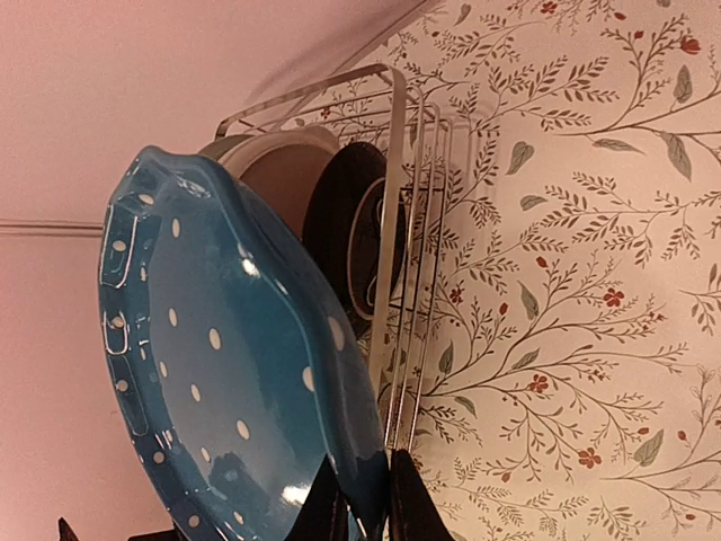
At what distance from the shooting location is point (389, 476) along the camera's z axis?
0.266ft

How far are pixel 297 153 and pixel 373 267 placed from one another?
0.381 ft

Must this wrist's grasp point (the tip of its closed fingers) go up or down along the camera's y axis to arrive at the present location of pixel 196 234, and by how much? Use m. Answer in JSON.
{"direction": "up", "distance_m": 0.064}

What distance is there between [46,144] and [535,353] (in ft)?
2.312

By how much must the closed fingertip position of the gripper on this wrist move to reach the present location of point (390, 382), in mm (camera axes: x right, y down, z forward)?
(28, 66, 292)

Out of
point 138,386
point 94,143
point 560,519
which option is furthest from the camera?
point 94,143

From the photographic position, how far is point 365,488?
0.246ft

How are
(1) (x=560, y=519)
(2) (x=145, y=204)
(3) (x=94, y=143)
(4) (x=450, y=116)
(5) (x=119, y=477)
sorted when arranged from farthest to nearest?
(5) (x=119, y=477), (3) (x=94, y=143), (4) (x=450, y=116), (1) (x=560, y=519), (2) (x=145, y=204)

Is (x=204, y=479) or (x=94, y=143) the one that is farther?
(x=94, y=143)

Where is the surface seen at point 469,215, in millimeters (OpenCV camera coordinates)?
(93, -45, 324)

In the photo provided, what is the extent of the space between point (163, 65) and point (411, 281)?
1.285 ft

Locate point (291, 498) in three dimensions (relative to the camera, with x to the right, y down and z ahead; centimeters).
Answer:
(-2.6, 8.5, 12.3)

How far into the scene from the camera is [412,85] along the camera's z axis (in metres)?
0.365

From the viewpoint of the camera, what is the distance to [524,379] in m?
0.284

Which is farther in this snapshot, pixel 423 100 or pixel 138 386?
pixel 423 100

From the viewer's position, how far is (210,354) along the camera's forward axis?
0.141m

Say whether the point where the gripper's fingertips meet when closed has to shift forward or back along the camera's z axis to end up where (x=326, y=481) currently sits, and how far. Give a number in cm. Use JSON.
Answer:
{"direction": "back", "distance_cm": 1.9}

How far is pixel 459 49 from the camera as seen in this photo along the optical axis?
1.060 feet

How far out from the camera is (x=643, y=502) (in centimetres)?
19.9

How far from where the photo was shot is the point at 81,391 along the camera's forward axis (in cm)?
68.4

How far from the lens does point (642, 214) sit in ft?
0.715

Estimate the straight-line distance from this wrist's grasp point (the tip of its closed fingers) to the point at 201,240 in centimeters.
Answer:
9.2

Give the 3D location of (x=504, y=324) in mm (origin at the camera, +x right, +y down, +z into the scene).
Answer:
(117, 46, 299)

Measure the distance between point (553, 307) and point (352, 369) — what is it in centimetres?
24.2

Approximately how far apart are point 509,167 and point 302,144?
0.566 ft

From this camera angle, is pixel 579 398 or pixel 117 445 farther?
pixel 117 445

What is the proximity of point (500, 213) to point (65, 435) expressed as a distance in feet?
3.091
